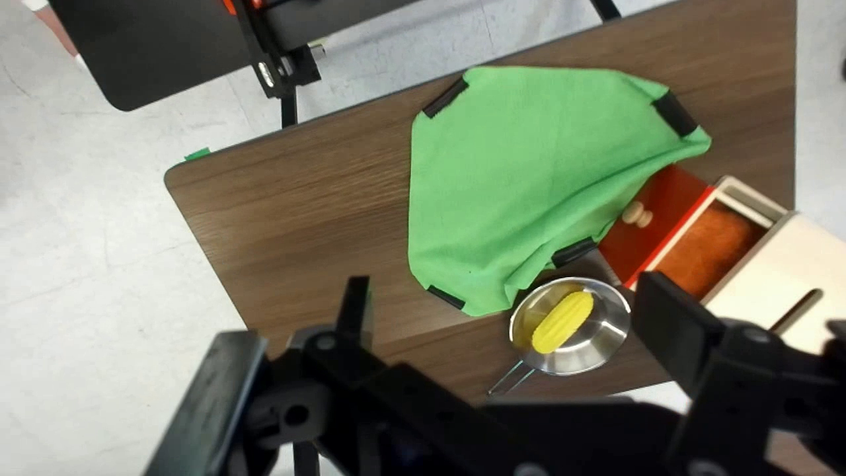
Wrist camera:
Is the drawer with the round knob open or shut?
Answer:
The drawer is pulled open.
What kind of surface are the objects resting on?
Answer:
A brown wood-grain tabletop
What is the distance between the camera and the pan at (611, 336)?
Answer:
58.6 centimeters
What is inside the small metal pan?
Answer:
A yellow corn cob
how far away is the table at (297, 219) from the pan at (611, 336)
Answer:
39.3 centimeters
How long is the cob at (562, 322) please?
Answer:
9.6 centimeters
